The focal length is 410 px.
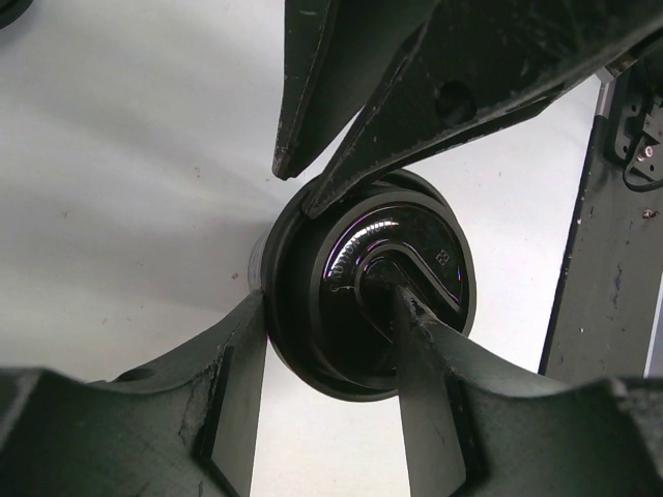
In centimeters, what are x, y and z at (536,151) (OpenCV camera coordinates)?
(16.0, -7.9, 31.9)

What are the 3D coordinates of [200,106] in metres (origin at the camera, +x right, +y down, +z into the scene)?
(-0.073, -0.079, 0.218)

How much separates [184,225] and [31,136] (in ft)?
0.259

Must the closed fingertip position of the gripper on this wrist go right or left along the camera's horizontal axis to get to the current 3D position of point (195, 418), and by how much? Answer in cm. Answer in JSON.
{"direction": "left", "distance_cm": 2.2}

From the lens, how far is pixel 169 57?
0.696 ft

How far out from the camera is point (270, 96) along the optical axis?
0.234m

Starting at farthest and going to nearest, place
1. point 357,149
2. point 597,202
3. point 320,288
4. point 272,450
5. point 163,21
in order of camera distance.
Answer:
point 597,202 → point 272,450 → point 163,21 → point 320,288 → point 357,149

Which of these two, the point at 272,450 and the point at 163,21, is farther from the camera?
the point at 272,450

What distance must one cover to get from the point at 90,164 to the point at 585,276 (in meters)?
0.364

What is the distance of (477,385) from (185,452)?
0.048 m

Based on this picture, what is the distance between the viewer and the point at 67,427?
0.041m

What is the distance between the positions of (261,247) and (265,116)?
0.076 meters

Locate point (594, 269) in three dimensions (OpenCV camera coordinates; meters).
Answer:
(0.220, 0.015, 0.340)

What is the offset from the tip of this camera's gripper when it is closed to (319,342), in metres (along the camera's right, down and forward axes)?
(-0.003, 0.011, -0.019)

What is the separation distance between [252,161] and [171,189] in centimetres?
4.7

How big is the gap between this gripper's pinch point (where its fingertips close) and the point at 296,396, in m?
0.113

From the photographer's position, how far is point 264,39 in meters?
0.233

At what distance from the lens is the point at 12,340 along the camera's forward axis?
18.4cm

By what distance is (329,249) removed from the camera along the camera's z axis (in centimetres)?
12.9

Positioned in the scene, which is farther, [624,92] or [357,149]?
[624,92]

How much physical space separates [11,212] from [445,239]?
0.635 ft

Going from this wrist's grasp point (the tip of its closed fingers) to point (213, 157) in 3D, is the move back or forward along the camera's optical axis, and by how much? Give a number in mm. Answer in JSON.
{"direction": "forward", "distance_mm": 71}

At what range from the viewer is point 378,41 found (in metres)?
0.098

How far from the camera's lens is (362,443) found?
254mm

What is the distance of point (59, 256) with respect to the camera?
0.192 meters

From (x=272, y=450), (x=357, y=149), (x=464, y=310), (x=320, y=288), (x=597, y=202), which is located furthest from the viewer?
(x=597, y=202)
